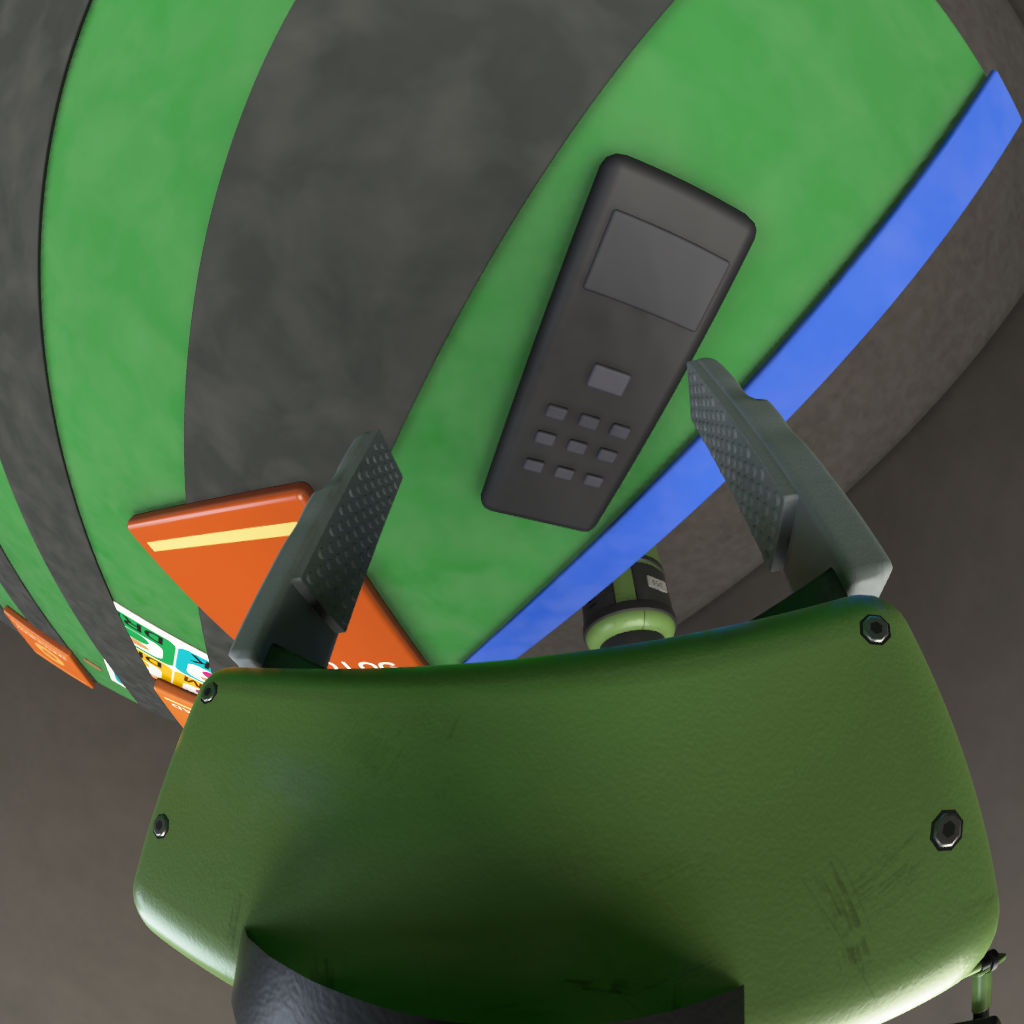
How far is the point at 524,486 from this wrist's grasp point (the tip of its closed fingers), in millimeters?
86

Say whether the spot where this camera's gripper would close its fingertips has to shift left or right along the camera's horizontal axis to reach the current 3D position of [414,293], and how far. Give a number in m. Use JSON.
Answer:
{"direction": "left", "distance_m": 0.049}

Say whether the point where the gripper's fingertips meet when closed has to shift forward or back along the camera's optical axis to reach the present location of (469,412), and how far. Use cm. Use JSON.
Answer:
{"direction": "forward", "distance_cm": 7.2}

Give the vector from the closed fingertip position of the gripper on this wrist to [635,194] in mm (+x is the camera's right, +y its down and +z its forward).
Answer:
(38, -86, -16)

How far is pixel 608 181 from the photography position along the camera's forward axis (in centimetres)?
12.5

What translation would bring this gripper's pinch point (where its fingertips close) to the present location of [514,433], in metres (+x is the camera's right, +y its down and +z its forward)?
(-0.006, -0.007, 0.063)

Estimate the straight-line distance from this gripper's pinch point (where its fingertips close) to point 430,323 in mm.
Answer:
76

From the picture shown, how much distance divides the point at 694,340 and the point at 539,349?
0.067m

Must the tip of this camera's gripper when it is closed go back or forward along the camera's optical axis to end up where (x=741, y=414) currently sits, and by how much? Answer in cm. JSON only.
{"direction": "back", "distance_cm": 4.7}

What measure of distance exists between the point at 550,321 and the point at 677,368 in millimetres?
60

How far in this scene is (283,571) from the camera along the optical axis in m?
0.097

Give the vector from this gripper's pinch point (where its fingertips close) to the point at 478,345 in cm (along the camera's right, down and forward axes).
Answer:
(-2.2, -4.6, 4.7)

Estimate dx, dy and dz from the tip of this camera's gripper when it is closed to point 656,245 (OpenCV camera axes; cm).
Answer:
(4.7, -7.0, -0.5)

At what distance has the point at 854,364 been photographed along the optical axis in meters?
0.895

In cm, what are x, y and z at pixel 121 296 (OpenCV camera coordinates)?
(-21.5, -11.9, 15.4)

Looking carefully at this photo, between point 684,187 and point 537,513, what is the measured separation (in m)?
0.176

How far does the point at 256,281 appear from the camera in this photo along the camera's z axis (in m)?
0.158

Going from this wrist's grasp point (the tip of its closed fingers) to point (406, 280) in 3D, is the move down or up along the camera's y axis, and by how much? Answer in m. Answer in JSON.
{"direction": "up", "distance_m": 0.067}

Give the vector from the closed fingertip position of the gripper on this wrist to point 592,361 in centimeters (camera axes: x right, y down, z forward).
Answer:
(2.7, -3.4, 3.5)

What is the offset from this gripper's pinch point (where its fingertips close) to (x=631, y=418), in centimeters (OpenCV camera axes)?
(4.8, -1.3, 5.4)
